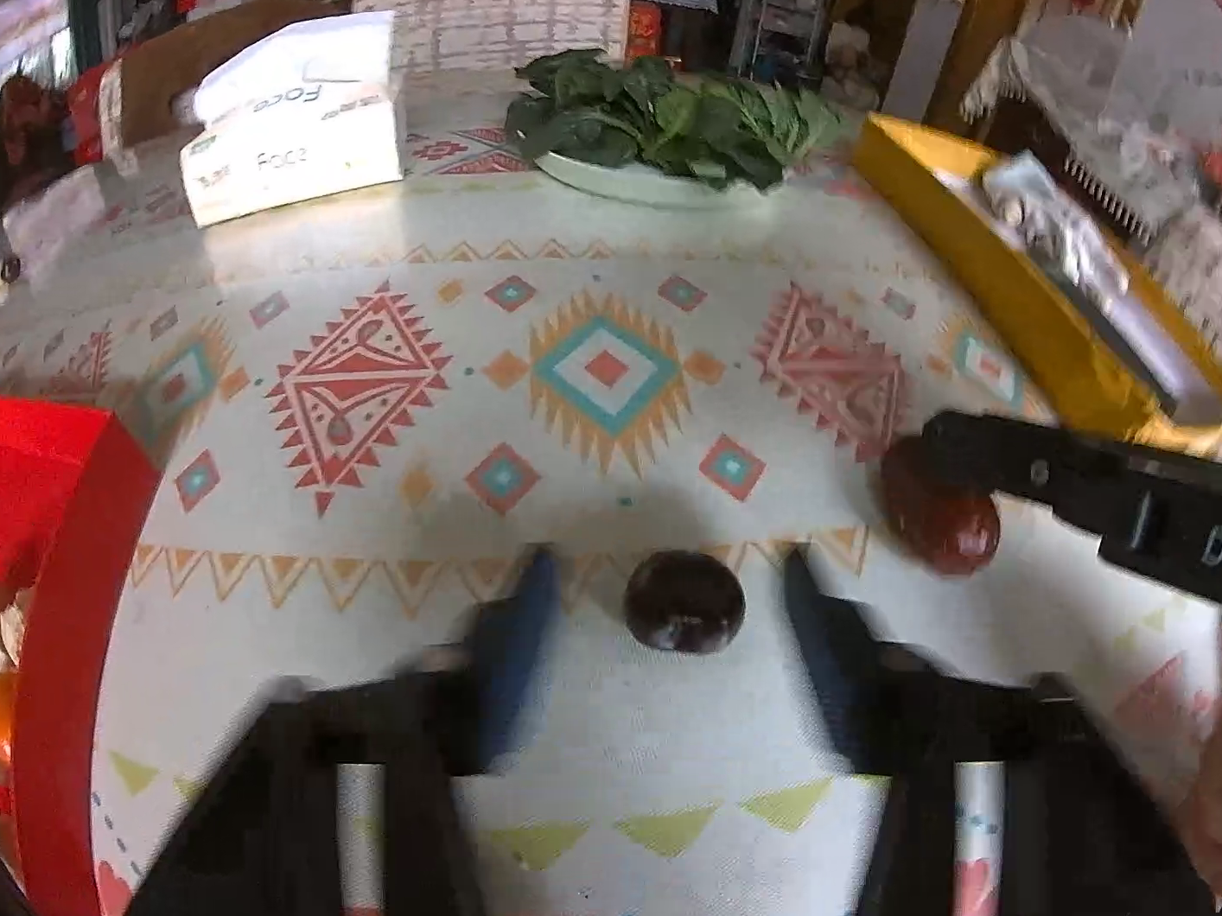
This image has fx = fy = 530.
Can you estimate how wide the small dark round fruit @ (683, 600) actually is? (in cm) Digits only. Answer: 2.8
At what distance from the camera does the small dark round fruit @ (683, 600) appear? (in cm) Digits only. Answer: 11.2
